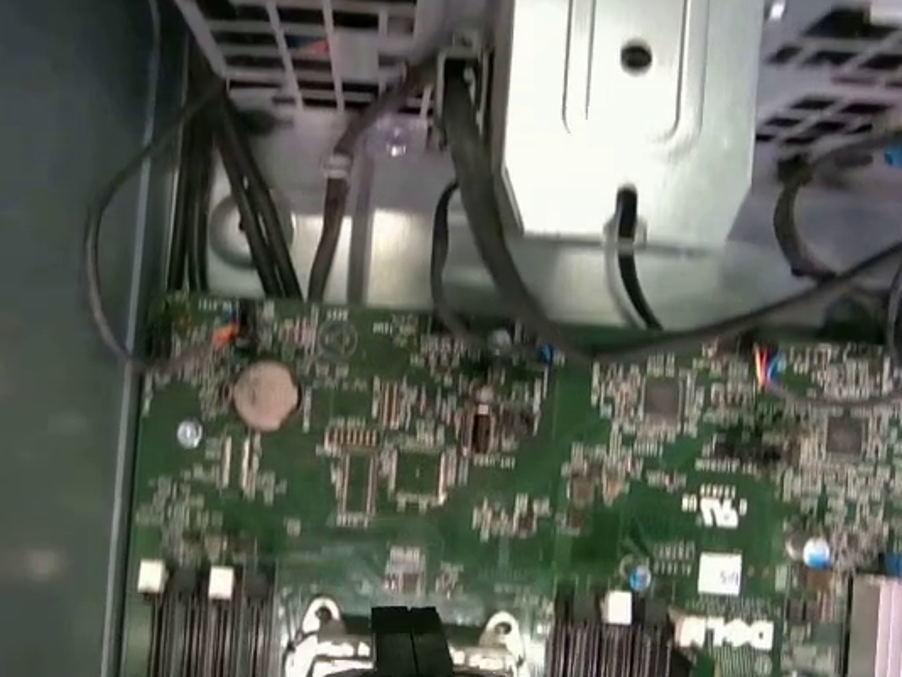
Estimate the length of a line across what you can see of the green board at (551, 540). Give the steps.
True size ≈ 23.3 cm
Endpoints: (131, 514), (875, 561)
Size in pixels = √((875 - 131)² + (561 - 514)²) = 745 px
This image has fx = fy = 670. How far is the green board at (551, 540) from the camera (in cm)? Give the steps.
Distance from the camera = focal length · true size / size in pixels = 670 · 23.3 / 745 = 21.0 cm
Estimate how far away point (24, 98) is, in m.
0.132
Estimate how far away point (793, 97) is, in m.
0.179
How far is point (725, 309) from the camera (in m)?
0.221
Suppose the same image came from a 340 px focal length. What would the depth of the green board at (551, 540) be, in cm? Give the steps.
Distance from the camera = focal length · true size / size in pixels = 340 · 23.3 / 745 = 10.6 cm
